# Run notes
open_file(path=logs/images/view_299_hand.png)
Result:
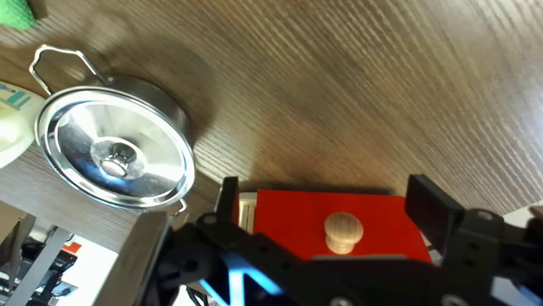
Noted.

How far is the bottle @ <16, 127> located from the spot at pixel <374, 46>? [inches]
8.5 inches.

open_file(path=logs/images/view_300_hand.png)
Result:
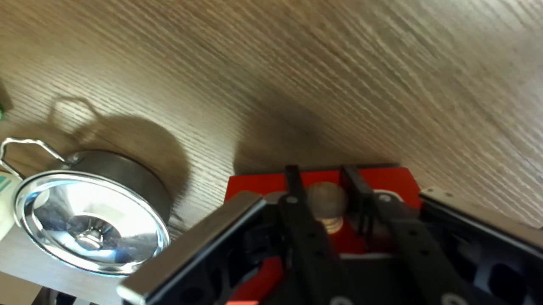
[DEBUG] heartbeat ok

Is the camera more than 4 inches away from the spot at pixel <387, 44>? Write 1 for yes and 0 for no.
1

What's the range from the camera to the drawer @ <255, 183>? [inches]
7.8 inches.

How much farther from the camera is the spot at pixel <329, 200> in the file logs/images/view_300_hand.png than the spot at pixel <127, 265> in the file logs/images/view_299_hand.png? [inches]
3.1 inches.

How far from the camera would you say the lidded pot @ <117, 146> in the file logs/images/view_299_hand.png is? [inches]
7.8 inches.

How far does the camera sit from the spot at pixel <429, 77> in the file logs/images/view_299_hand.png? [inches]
7.4 inches.

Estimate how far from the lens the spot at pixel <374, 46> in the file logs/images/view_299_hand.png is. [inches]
7.0 inches.

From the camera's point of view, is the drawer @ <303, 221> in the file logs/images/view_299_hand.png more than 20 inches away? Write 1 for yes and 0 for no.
0

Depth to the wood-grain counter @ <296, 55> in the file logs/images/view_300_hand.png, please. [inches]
6.5 inches.

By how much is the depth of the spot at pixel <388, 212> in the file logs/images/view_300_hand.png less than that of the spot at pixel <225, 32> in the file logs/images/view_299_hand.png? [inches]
2.3 inches.

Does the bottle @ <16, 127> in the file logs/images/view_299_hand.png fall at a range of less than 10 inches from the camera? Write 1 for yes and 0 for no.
1

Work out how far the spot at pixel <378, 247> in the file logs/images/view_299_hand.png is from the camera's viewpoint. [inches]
8.5 inches.

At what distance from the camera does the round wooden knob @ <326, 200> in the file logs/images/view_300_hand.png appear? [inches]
6.5 inches.

